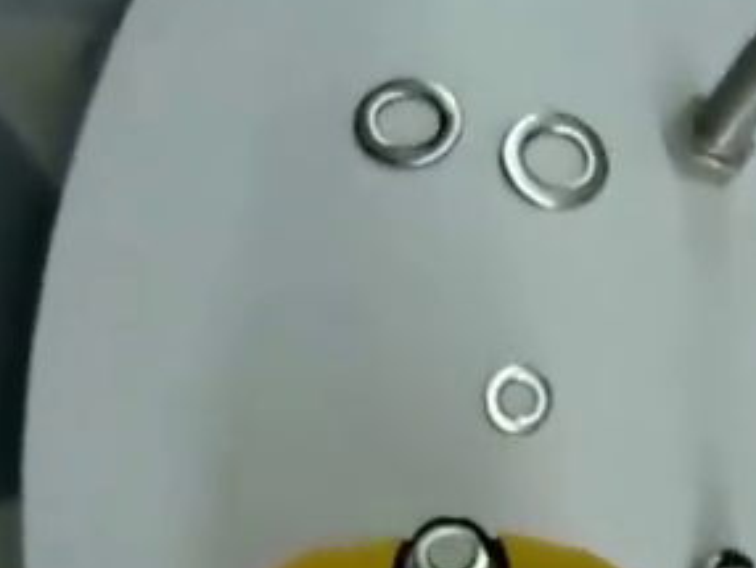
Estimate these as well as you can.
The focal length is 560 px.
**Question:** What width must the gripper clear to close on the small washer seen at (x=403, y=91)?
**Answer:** 3.5 cm

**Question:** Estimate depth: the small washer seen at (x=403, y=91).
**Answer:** The depth is 18.2 cm.

